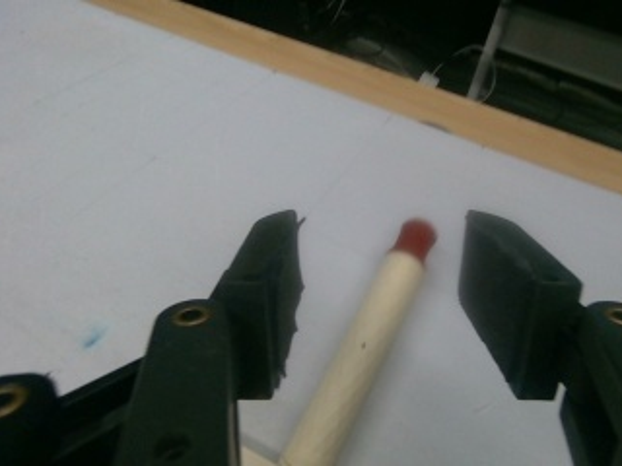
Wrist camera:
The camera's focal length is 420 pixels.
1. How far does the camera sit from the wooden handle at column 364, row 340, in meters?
Approx. 0.19 meters
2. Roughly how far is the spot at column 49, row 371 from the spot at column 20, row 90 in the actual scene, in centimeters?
Approx. 26 centimeters
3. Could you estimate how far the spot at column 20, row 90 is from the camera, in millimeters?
Approx. 356 millimeters
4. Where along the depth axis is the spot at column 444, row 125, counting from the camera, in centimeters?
Approx. 37 centimeters
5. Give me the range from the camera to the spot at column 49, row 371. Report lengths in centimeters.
Approx. 20 centimeters
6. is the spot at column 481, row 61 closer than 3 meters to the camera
Yes
